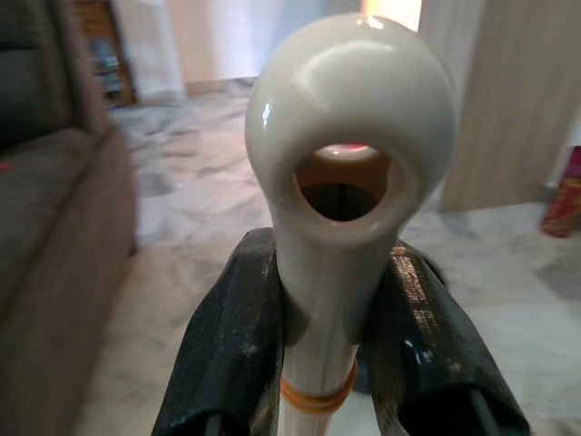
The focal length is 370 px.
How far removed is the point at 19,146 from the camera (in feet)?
2.622

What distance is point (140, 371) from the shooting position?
0.903m

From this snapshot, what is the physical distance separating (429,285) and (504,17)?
4.045 feet

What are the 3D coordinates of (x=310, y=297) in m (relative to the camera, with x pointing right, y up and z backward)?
(0.003, -0.015, -0.069)

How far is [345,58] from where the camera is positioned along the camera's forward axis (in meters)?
0.062

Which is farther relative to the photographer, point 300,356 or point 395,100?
point 300,356

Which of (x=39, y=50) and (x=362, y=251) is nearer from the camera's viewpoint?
(x=362, y=251)

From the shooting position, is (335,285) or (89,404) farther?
(89,404)

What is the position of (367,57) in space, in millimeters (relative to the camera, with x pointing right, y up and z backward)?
(12, 26, -61)

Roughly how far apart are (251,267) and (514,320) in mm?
1125

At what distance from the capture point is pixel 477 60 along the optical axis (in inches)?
43.27

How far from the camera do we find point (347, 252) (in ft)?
0.199

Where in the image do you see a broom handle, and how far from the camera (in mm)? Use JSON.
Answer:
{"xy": [346, 183], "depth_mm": 65}

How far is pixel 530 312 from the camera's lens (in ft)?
3.322

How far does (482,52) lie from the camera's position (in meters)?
1.083

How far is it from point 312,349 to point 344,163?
0.142 ft

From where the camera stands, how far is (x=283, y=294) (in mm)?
73

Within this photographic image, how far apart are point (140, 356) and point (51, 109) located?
2.063 feet
